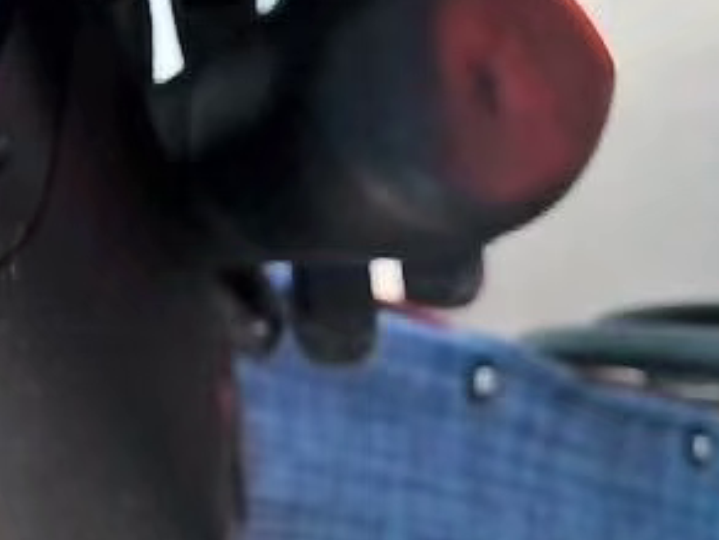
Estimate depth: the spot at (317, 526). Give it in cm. Approx. 25.5 cm
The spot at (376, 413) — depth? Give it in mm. Approx. 284 mm
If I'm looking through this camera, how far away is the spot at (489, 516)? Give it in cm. Approx. 30.5 cm
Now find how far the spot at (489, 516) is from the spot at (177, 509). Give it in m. Approx. 0.243 m
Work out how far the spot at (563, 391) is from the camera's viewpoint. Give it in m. Approx. 0.338 m
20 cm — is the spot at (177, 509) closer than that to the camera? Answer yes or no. Yes
